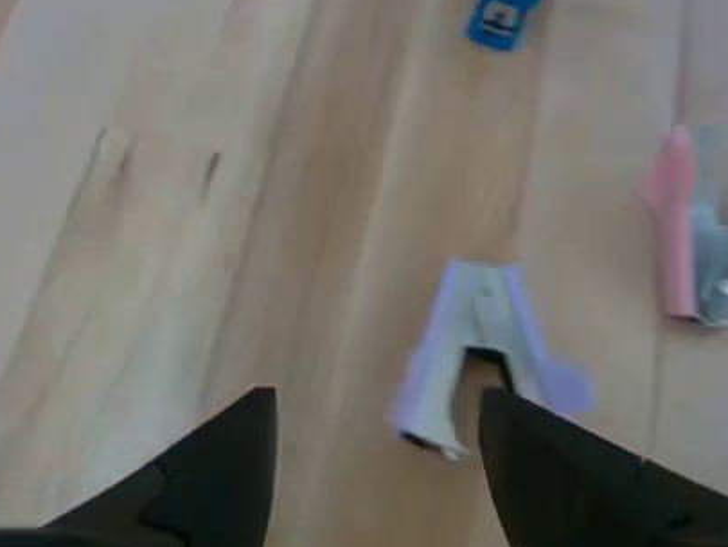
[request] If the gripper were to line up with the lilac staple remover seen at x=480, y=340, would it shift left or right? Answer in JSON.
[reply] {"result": "right"}
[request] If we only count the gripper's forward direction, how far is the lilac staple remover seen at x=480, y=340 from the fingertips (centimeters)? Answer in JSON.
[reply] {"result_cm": 4.3}
